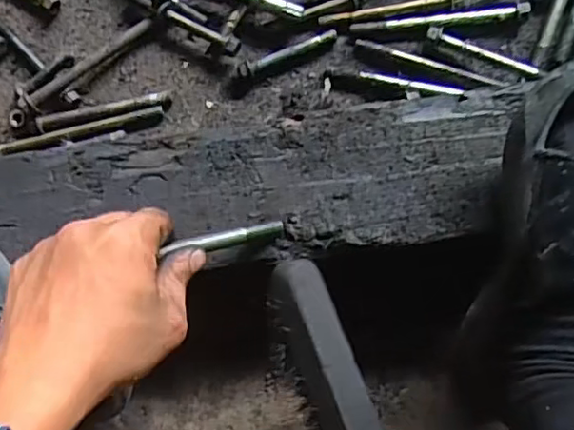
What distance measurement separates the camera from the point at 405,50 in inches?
19.31

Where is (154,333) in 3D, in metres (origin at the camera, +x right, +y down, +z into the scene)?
(-0.063, 0.056, 0.285)

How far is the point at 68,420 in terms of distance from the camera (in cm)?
25.6

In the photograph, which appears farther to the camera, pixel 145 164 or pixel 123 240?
pixel 145 164

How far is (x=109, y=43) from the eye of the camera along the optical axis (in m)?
0.490

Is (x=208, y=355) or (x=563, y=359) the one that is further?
(x=208, y=355)

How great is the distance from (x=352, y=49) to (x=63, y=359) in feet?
1.110

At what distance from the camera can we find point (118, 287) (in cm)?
27.6

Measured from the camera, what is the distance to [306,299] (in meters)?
0.371

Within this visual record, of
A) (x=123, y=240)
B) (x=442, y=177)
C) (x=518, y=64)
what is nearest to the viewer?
(x=123, y=240)

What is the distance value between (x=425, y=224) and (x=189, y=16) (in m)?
0.256

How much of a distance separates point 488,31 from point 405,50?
0.067 metres

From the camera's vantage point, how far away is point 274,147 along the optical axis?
1.301 feet

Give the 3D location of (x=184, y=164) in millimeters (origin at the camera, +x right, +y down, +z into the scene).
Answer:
(-68, -34, 399)

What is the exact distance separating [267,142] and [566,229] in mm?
185

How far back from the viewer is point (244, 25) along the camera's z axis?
0.489 meters

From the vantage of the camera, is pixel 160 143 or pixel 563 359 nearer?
pixel 563 359

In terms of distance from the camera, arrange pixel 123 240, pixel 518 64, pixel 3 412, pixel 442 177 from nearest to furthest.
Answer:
pixel 3 412
pixel 123 240
pixel 442 177
pixel 518 64

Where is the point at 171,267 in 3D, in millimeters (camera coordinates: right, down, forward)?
(-62, 28, 322)

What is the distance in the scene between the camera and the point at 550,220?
0.329m

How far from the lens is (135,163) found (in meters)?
0.404

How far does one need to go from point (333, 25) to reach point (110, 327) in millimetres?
320

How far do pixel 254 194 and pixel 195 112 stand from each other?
5.31 inches
